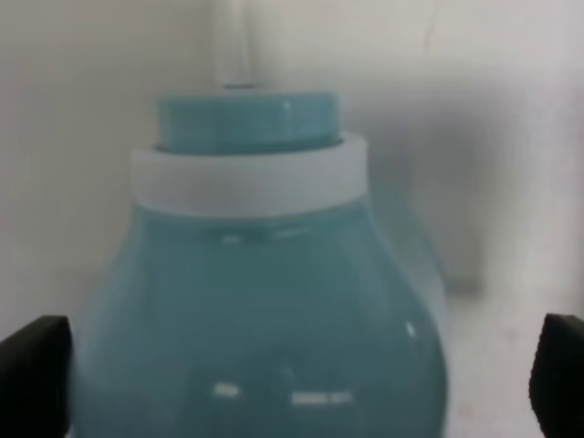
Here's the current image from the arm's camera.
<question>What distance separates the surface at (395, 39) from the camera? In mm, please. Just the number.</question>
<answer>118</answer>
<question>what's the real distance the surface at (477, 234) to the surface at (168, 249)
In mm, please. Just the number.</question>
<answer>73</answer>
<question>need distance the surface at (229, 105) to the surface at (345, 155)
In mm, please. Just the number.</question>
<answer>29</answer>
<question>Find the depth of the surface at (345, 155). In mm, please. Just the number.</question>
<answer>127</answer>
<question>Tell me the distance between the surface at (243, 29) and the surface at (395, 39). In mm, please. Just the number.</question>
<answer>33</answer>
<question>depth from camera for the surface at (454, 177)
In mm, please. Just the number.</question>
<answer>125</answer>
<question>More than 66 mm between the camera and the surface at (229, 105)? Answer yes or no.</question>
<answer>yes</answer>
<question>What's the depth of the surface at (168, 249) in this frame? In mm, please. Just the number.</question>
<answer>134</answer>
